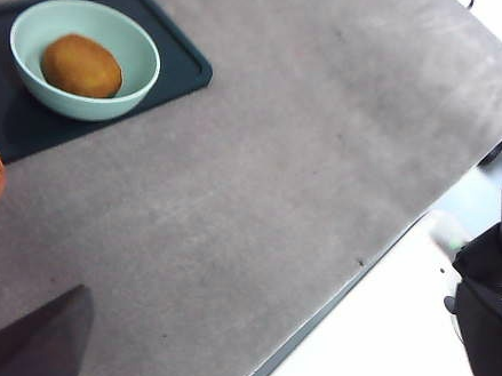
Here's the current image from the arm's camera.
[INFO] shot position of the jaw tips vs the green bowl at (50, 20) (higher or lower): Lower.
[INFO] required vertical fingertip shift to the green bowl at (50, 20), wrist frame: Up 0.035 metres.
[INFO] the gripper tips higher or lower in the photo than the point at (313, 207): Lower.
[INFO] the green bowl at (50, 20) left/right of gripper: Left.
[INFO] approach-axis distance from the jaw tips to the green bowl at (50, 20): 0.380 metres.
